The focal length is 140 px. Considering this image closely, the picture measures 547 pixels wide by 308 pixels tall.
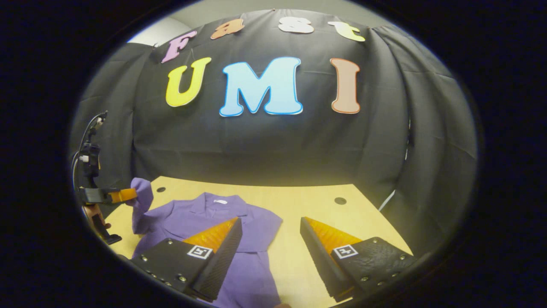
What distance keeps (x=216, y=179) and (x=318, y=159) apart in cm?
49.7

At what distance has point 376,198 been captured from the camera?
54.7 centimetres

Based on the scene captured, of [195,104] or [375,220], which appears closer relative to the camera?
[375,220]

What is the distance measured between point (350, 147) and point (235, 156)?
1.681 feet

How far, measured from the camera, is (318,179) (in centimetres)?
60.6

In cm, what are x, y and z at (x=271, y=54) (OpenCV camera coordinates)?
(-1.3, -51.7, 44.1)

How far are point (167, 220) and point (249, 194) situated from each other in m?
0.352

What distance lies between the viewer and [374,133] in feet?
1.642

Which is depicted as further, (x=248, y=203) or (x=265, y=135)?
(x=265, y=135)

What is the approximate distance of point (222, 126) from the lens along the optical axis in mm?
550

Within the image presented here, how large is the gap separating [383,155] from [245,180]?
2.204 ft

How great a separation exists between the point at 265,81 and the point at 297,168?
1.428 feet

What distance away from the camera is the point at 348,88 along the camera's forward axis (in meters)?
0.450

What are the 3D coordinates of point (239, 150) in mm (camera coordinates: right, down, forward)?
(-149, -35, 572)

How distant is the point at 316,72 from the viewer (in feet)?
1.447

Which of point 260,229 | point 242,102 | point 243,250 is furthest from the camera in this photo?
point 242,102

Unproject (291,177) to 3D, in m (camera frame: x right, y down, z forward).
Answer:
(0.075, 0.100, 0.603)

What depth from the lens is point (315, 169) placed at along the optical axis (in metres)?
0.586

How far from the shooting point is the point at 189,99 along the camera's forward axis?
1.708ft

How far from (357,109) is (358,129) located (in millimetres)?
99

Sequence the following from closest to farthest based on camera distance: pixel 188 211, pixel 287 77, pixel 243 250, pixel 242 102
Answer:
pixel 243 250 → pixel 188 211 → pixel 287 77 → pixel 242 102

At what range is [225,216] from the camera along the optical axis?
15.50 inches

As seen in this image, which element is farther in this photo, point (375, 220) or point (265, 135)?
point (265, 135)
